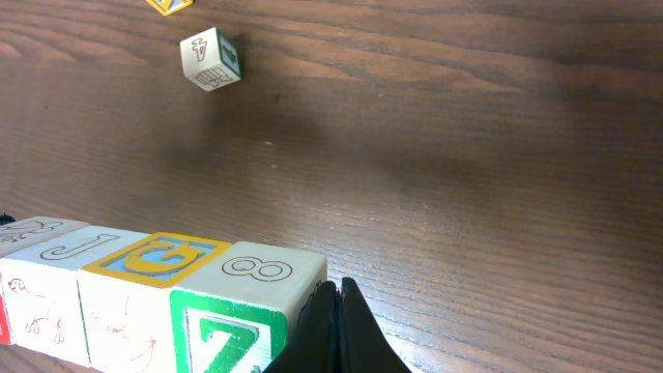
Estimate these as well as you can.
Hey, how wide's the cube @ 210,60?
The span of the cube @ 210,60 from edge to edge is 4.0cm.
Which of the cube @ 210,60 or the white block @ 39,268 is the shorter distance from the camera?
Of the two, the cube @ 210,60 and the white block @ 39,268, the one nearest the camera is the white block.
